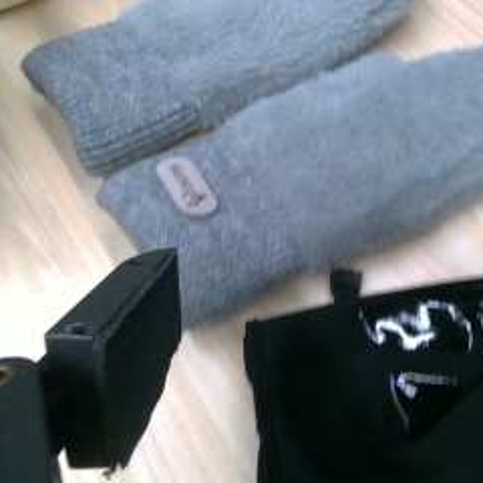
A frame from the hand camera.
What's the straight distance from the small white logo near <182, 180> over to the mitten near <357, 155>, in m? Roughly is fine. 0.07 m
